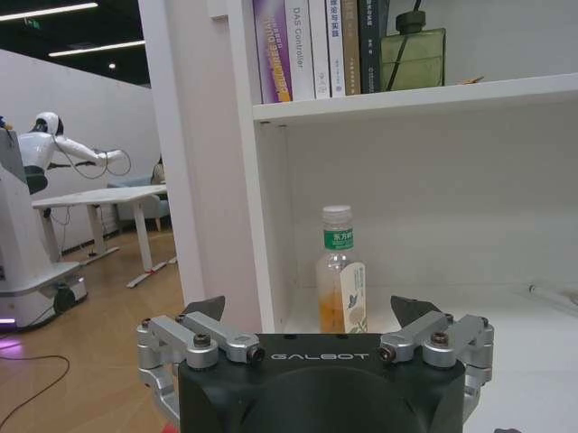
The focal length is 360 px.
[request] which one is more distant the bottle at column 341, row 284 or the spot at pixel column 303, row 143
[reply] That would be the spot at pixel column 303, row 143.
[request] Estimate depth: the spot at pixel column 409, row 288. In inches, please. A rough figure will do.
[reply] I'd estimate 27 in.
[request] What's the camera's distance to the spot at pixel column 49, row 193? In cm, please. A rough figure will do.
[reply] Approximately 380 cm.
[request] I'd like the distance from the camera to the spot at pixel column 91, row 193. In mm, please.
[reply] Close to 3585 mm.
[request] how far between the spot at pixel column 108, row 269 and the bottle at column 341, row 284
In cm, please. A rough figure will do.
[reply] Around 346 cm, point to point.
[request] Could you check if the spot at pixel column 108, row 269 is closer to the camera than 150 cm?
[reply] No
